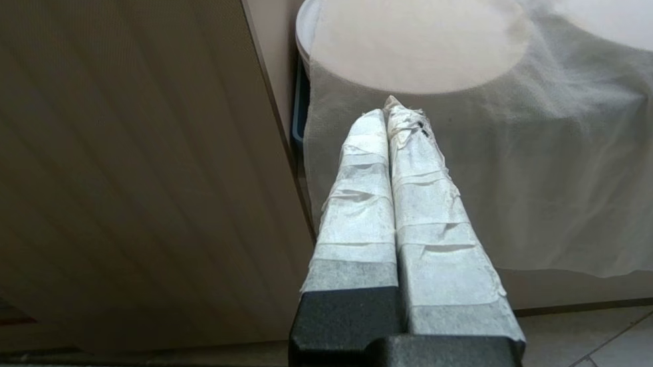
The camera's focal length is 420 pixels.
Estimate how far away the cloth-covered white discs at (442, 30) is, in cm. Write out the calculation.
Real size ≈ 20.7 cm
Edges: (317, 21), (530, 37)
Size in pixels = √((530 - 317)² + (37 - 21)²) = 214 px
Depth = focal length × real size / size in pixels = 420 × 20.7 / 214 = 40.6 cm
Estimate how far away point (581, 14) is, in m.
0.41
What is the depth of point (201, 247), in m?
0.54
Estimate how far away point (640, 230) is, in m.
0.47
